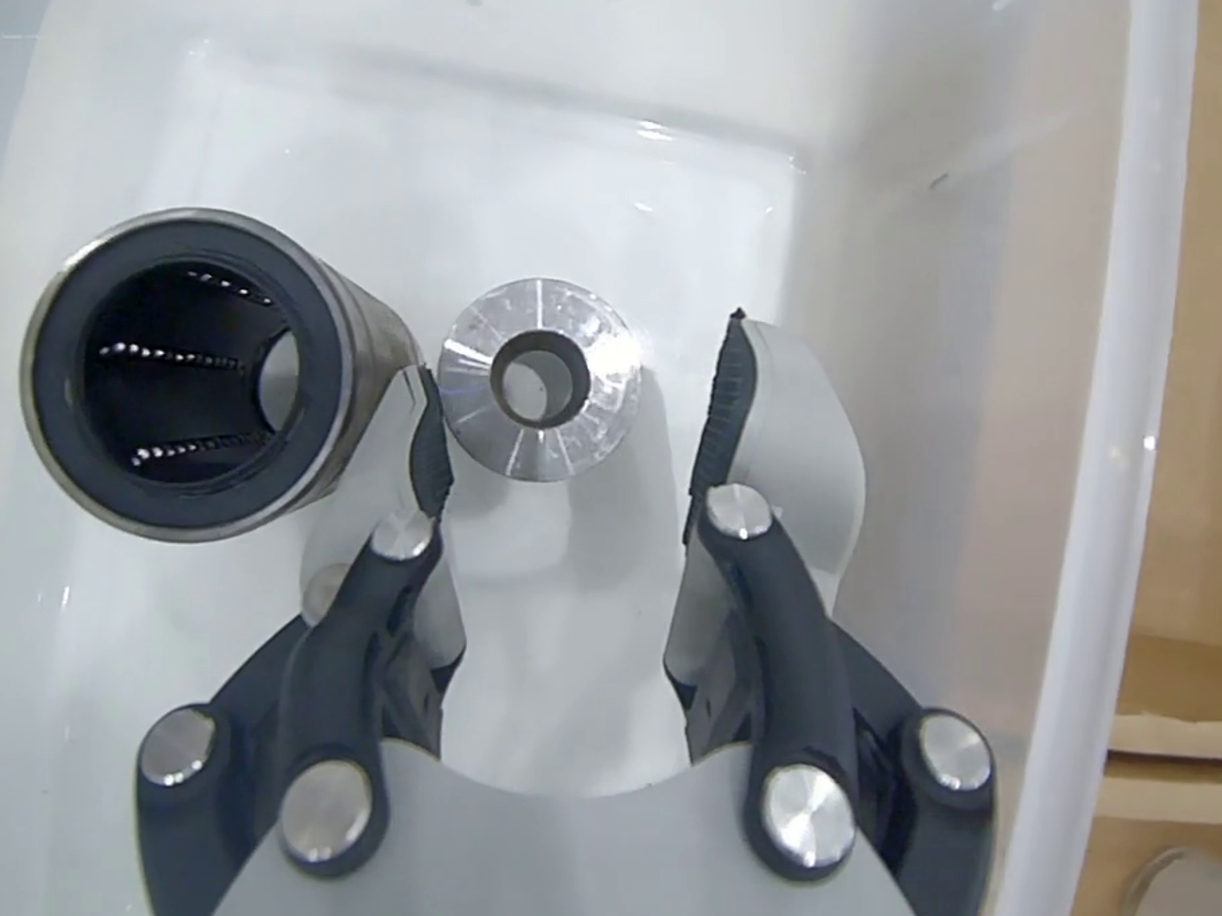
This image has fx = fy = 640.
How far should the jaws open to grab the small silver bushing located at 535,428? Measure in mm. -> 38 mm
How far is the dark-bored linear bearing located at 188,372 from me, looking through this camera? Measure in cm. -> 12.5 cm
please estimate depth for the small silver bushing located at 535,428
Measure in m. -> 0.119 m
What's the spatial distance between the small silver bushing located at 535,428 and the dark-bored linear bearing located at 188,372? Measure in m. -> 0.070 m
